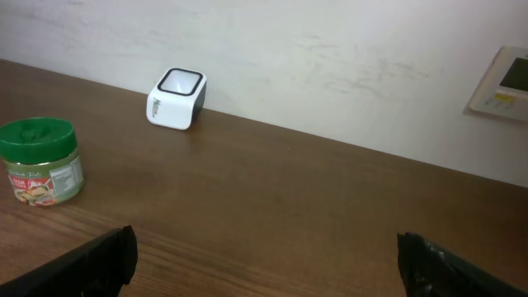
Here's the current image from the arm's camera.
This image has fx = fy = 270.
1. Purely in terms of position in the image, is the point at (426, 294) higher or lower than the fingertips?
Lower
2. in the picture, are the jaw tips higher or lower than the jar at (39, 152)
Lower
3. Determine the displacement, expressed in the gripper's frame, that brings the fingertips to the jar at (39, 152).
231 millimetres to the left, 47 millimetres down, 173 millimetres forward
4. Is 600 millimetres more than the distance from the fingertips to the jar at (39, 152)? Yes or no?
Yes
